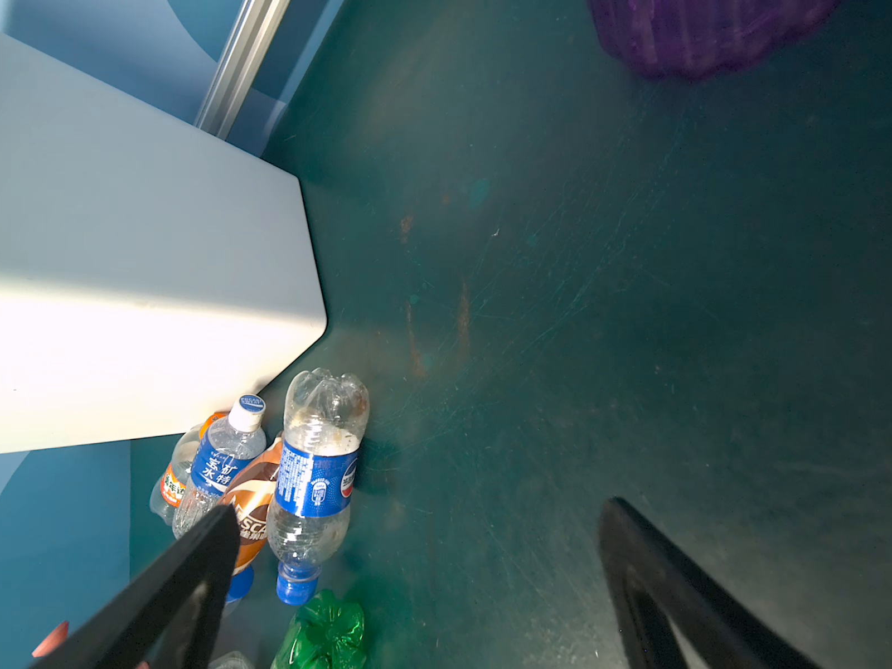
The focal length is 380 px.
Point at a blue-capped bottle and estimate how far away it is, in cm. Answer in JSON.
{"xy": [327, 402], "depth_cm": 26.8}
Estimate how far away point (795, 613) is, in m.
0.134
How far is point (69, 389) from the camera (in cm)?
29.2
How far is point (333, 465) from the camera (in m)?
0.266
